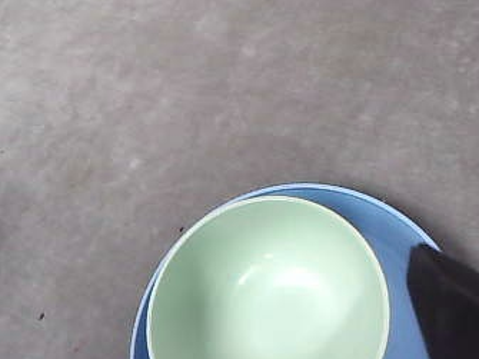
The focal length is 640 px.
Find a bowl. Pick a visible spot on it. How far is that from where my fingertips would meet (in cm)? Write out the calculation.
Where the fingertips would meet: pixel (175, 266), depth ≈ 12.3 cm
Bowl: pixel (268, 316), depth ≈ 40.1 cm
Forward = object depth - fingertip depth = 40.1 - 12.3 = 27.8 cm
Right of the fingertips ≈ 6.0 cm
Down from the fingertips ≈ 9.8 cm
Straight-line distance = √(forward² + right² + down²) = √(27.8² + 6.0² + 9.8²) = 30.1 cm
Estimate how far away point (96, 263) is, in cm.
48.1
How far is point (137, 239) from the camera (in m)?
0.478
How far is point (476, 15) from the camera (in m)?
0.471
